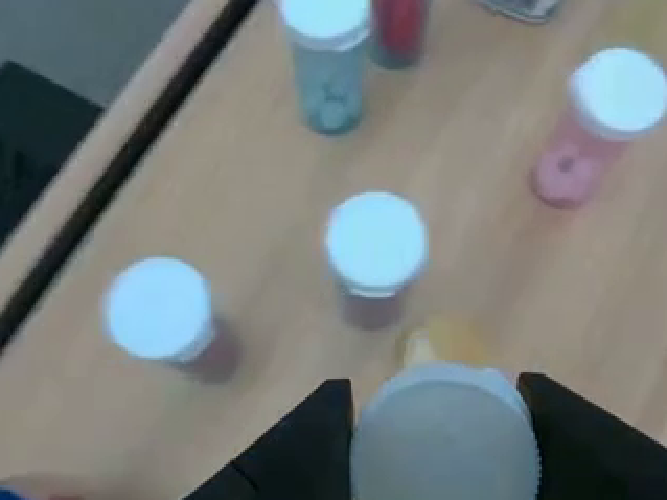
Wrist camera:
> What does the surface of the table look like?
It is light brown with a faint wood-grain look.
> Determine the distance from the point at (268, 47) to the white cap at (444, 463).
roughly 20.9 centimetres
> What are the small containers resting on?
A light wooden tabletop
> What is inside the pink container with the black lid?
The pink container's lid is white, not black, and a pink ring-shaped detail shows at its bottom.
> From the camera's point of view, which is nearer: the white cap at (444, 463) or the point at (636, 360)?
Closer: the white cap at (444, 463)
